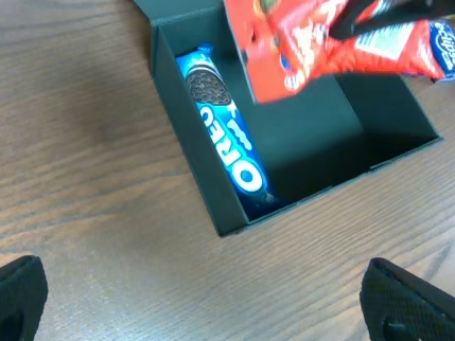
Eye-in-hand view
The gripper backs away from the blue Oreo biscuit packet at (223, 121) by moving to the left.
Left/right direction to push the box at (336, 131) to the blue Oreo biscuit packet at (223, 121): left.
